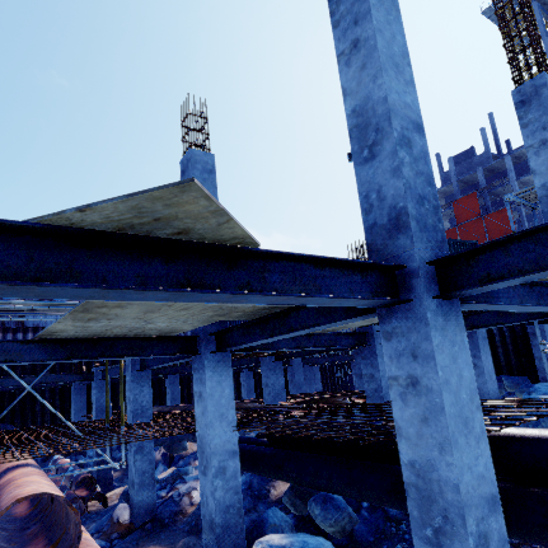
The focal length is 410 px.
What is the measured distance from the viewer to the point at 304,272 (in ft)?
11.9

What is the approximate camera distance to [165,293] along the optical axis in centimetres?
271

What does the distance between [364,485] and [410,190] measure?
5.27m

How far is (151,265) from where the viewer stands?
2.81 meters

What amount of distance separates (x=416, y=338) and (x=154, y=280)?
2.67m

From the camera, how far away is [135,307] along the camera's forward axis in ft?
15.9

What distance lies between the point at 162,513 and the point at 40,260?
36.7 ft

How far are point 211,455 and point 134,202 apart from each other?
21.3 feet

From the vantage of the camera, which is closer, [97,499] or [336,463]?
[336,463]

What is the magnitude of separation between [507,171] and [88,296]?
68695 millimetres

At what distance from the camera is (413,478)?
400cm

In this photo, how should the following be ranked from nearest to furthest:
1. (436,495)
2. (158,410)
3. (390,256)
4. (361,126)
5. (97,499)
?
(436,495) → (390,256) → (361,126) → (97,499) → (158,410)

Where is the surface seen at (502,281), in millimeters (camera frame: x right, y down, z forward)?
(1964, 77, 3610)

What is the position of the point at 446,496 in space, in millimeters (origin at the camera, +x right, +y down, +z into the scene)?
(1579, 2052, 3716)

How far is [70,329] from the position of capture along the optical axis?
5.95m

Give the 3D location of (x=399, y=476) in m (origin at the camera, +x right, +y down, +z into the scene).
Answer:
(2.04, 3.32, 6.60)

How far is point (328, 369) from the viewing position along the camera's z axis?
40.9m

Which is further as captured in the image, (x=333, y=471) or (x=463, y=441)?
(x=333, y=471)

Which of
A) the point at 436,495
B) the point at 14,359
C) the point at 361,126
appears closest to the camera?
the point at 436,495

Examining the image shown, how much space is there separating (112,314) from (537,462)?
576cm

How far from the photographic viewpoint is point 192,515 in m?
10.2

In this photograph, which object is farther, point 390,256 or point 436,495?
point 390,256

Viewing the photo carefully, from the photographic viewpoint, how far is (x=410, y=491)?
4022mm
